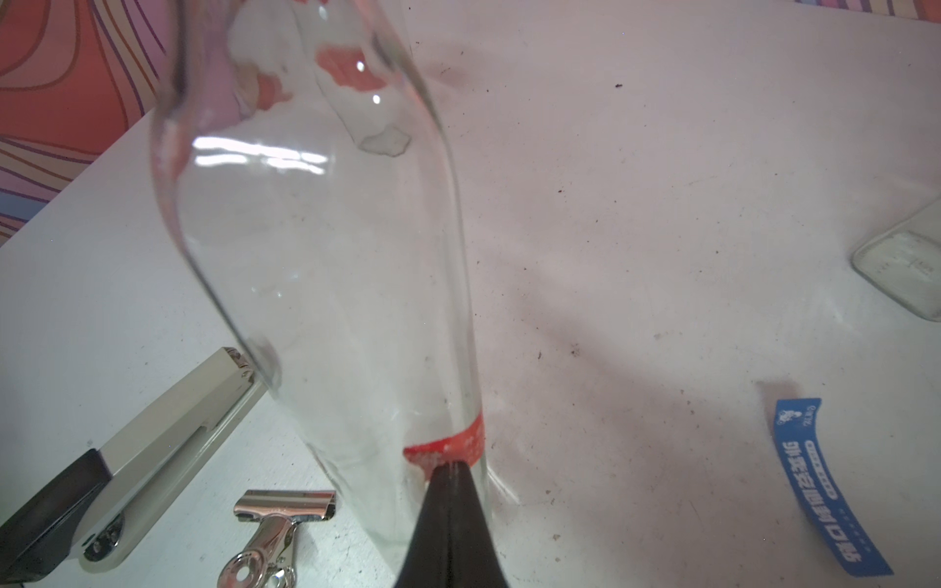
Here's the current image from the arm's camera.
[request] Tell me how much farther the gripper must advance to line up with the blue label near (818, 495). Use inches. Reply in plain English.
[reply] In the pointing direction, the distance still to close between the jaws and the blue label near (818, 495) is 1.9 in.
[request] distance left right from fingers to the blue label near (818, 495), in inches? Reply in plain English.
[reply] To line the gripper up with the blue label near (818, 495), it needs to move 7.4 in right.
